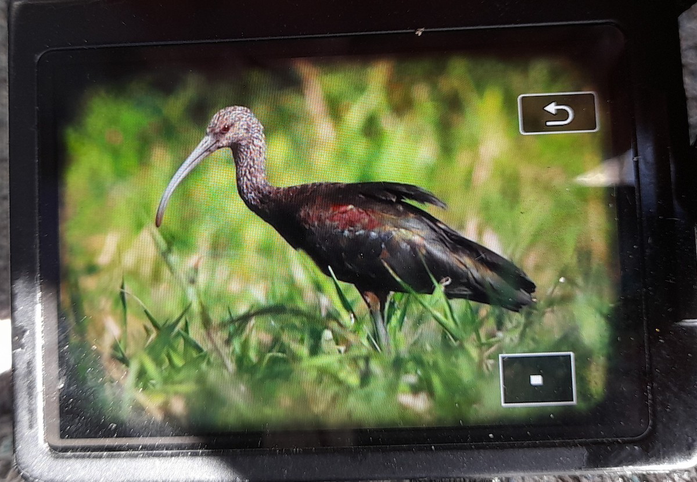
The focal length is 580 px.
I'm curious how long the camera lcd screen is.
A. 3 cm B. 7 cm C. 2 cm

B

